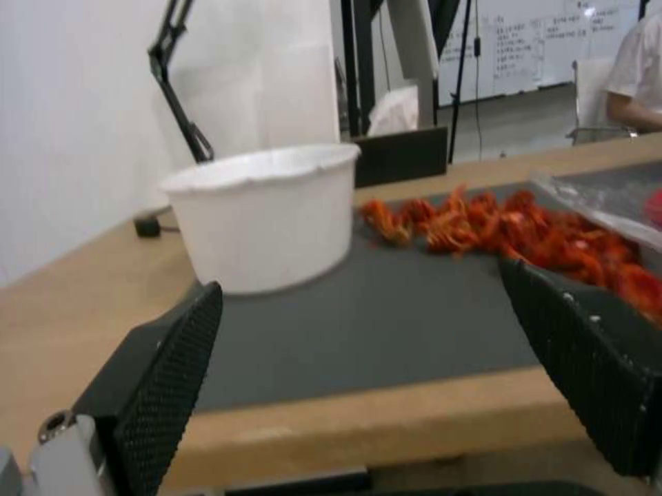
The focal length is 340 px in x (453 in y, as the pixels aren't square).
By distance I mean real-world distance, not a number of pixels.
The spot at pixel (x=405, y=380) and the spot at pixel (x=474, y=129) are 286 centimeters apart.
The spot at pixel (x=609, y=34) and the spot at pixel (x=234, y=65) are 285 centimeters apart.
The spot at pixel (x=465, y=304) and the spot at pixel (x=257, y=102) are 63 centimeters apart.
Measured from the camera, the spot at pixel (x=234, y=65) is 75 centimeters away.
